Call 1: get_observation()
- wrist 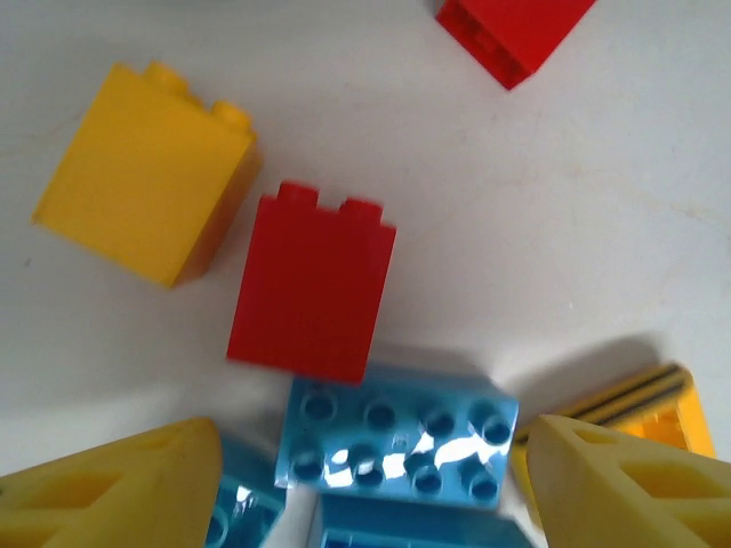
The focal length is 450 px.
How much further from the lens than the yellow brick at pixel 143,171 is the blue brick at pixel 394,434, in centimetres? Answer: 2.5 centimeters
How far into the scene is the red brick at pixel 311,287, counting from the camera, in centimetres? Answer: 10.2 centimeters
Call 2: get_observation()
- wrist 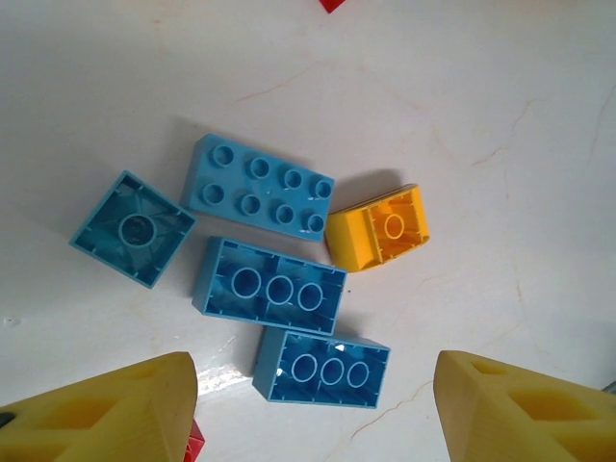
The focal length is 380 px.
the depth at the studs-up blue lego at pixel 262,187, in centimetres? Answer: 16.4 centimeters
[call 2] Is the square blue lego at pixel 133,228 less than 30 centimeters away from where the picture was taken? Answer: Yes
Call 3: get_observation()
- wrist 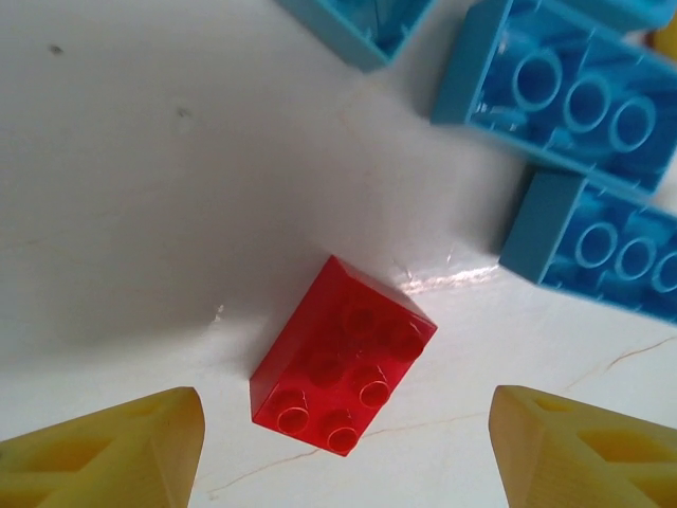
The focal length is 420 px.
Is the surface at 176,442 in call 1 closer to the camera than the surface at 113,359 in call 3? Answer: Yes
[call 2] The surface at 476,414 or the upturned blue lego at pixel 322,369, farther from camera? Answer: The upturned blue lego at pixel 322,369
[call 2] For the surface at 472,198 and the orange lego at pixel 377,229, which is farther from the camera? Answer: The surface at 472,198
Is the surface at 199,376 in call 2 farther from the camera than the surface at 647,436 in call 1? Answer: Yes
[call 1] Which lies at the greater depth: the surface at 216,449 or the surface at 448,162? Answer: The surface at 448,162
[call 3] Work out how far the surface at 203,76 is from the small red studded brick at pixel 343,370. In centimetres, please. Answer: 8.3 centimeters
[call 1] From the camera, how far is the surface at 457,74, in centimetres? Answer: 13.4 centimeters
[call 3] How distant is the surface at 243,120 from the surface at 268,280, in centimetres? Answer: 4.4 centimeters
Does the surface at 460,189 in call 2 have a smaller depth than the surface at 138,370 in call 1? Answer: No
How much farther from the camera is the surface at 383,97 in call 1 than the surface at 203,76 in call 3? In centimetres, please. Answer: 3.1 centimeters
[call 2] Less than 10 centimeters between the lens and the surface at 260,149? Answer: No
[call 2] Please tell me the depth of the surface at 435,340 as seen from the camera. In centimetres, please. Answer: 24.6 centimeters
